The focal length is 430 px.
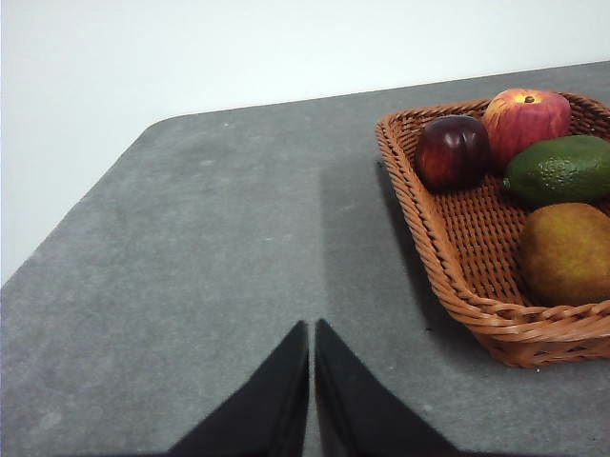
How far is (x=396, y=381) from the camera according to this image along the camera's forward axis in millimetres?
242

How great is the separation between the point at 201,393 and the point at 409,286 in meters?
0.153

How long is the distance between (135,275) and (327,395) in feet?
0.983

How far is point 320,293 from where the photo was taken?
31.1 centimetres

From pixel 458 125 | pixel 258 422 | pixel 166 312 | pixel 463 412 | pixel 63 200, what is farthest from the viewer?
pixel 63 200

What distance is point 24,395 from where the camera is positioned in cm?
26.6

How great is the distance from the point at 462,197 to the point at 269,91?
43.0cm

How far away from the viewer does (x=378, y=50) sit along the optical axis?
0.674 metres

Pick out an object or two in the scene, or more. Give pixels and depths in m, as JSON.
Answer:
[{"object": "red apple", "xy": [525, 116], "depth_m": 0.350}, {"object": "yellow-brown fruit", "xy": [566, 252], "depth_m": 0.240}, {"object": "green avocado", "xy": [561, 168], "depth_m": 0.312}, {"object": "dark plum", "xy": [454, 150], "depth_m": 0.351}]

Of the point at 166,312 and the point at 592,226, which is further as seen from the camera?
the point at 166,312

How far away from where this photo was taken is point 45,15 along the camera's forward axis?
24.79 inches

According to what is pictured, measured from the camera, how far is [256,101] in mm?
707

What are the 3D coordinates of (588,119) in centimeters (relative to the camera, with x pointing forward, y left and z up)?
(38.0, -24.1, 9.6)

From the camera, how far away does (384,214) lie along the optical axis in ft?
1.274

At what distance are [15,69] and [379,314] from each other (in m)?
0.698

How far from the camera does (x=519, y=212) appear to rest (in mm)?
343

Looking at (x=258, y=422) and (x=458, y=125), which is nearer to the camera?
(x=258, y=422)

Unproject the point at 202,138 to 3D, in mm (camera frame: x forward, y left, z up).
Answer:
(620, 157, 130)
